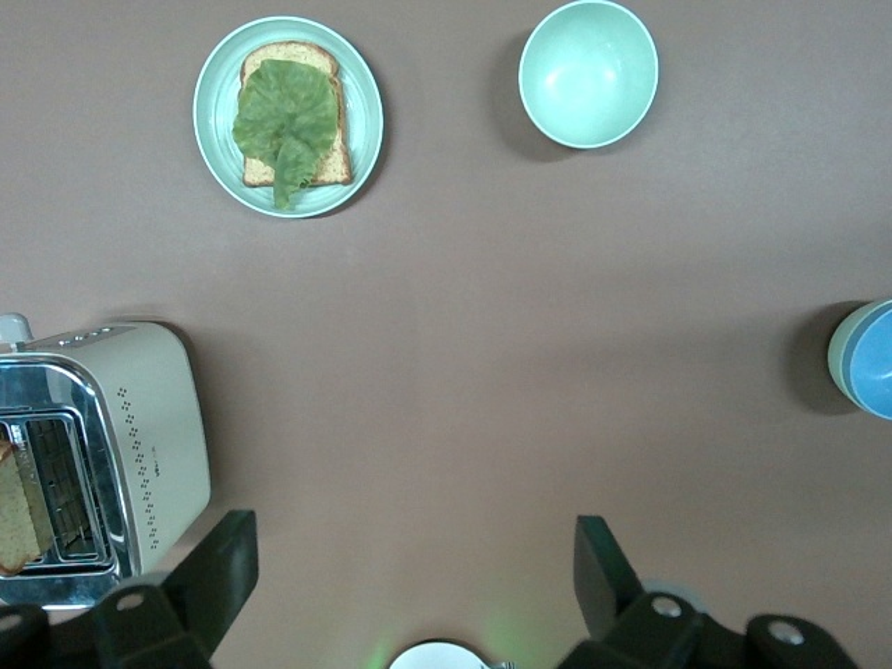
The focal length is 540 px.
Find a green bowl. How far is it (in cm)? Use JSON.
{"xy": [590, 66], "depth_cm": 56.1}
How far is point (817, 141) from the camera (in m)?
0.582
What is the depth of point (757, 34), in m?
0.561
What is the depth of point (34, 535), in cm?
48.9
